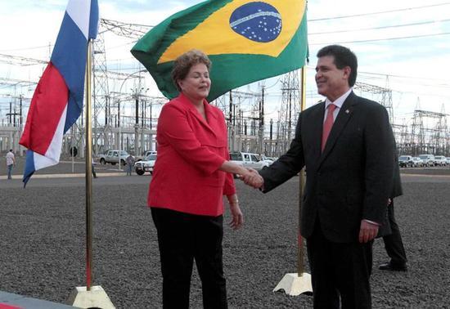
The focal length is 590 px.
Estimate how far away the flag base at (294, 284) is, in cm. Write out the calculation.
Endpoints: (272, 289), (312, 288)
True span ≈ 37.0 cm
Apparent span = sqrt((312 - 272)^2 + (289 - 288)^2) = 40 px
Distance from the camera = focal length * true span / apparent span = 590 * 37.0 / 40 = 545.8 cm
